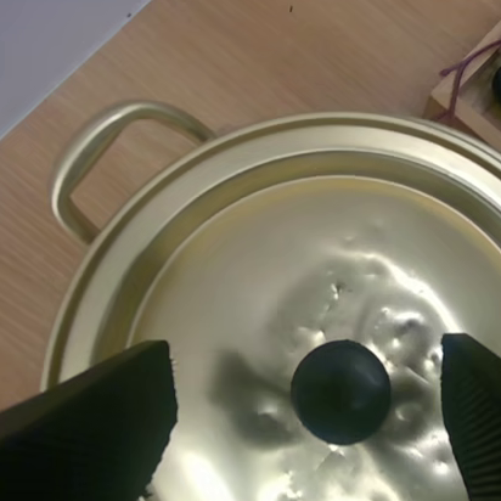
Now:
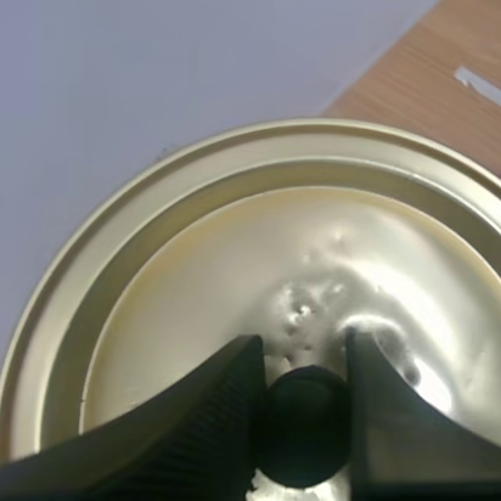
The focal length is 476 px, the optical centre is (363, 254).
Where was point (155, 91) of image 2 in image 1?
out of view
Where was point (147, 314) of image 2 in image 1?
out of view
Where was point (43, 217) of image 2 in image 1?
out of view
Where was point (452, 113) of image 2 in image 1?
out of view
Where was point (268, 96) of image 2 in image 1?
out of view
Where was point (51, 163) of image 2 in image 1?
out of view
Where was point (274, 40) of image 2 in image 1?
out of view
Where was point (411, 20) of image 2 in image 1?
out of view
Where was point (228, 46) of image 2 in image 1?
out of view
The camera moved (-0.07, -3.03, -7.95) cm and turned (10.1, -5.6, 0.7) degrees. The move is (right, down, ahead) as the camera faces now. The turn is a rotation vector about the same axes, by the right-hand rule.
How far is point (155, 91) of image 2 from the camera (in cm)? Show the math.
In image 1: out of view, so can't triangulate
Estimated depth ≈ 23.9 cm
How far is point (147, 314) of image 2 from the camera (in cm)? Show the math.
In image 1: out of view, so can't triangulate
Estimated depth ≈ 14.7 cm
